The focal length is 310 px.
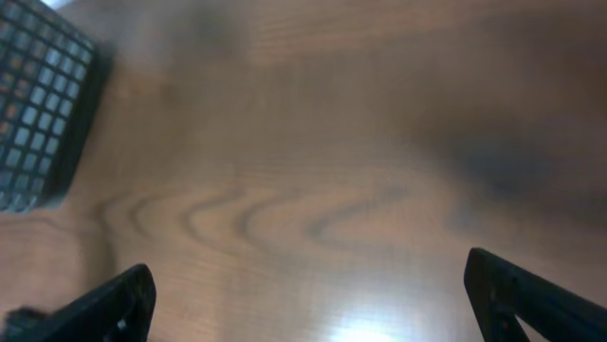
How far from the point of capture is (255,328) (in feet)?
1.07

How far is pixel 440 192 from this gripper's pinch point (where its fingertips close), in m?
0.23

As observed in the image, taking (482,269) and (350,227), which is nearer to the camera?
(482,269)

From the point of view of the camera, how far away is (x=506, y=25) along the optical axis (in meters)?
0.30

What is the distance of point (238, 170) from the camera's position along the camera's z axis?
1.301 ft

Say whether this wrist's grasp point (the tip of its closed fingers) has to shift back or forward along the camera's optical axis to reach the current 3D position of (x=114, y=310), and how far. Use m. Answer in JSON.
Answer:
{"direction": "back", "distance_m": 0.023}

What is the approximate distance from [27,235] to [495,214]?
77.4cm

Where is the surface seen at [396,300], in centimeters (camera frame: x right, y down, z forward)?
(8.6, 11.7, 27.4)

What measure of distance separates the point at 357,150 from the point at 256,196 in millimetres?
132

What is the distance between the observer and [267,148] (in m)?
0.39

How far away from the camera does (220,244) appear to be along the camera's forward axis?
377mm

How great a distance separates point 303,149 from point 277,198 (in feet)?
0.21

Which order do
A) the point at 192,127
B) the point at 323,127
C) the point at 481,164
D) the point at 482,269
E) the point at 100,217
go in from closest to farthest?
the point at 482,269
the point at 481,164
the point at 323,127
the point at 192,127
the point at 100,217

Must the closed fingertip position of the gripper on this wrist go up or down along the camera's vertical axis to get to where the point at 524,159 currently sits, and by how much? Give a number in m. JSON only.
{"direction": "up", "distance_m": 0.044}

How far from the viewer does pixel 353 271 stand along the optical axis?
29.8cm

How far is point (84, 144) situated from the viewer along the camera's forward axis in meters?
0.58

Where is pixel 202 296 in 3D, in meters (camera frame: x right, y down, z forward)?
(-0.118, 0.153, 0.368)

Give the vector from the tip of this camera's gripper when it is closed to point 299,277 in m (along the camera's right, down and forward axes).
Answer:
(-0.001, 0.078, 0.226)

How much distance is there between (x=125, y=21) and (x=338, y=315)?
2.297 ft

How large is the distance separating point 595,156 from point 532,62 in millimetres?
97

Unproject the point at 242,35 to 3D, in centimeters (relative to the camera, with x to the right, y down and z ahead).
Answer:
(-8.9, -20.3, 46.5)

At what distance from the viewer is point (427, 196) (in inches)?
11.27

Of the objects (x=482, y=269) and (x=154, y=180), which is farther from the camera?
(x=154, y=180)

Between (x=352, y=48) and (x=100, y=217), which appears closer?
(x=352, y=48)

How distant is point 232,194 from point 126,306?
31.6 cm

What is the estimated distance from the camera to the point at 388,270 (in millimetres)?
284

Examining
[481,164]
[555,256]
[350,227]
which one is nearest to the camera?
[555,256]
